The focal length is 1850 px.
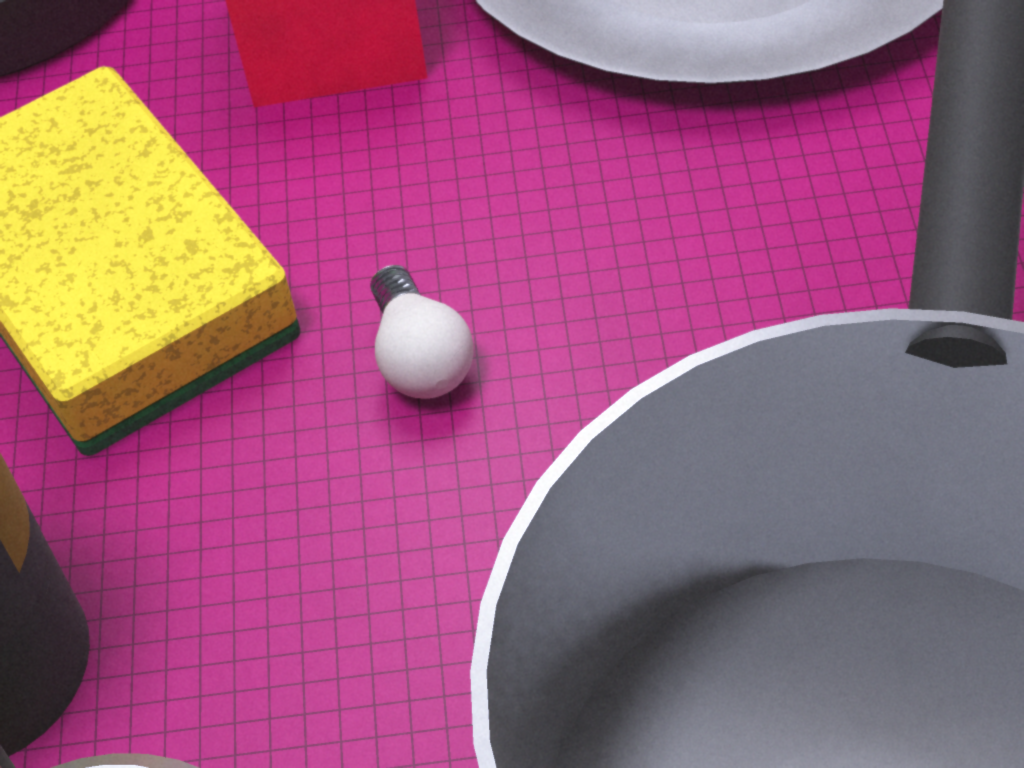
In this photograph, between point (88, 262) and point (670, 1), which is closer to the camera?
point (88, 262)

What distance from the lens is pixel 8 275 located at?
507 millimetres

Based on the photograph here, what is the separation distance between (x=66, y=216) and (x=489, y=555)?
0.513 feet

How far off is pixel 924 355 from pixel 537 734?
118mm

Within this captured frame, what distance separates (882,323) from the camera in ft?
1.276

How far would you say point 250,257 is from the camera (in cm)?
50.3

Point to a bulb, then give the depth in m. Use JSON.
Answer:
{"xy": [418, 338], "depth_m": 0.485}

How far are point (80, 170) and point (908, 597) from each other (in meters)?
0.259

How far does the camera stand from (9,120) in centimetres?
54.4

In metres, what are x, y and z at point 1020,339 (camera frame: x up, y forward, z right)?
(0.009, 0.385, 0.106)

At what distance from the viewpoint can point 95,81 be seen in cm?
55.1

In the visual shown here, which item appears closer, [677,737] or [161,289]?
[677,737]

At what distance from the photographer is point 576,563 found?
39.8 cm

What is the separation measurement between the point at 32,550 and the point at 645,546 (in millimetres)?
141

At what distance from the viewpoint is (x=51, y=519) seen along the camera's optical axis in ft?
1.610

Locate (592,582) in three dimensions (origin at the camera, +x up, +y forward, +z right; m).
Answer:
(-0.044, 0.411, 0.018)

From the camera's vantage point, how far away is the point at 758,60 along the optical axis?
55.2 centimetres
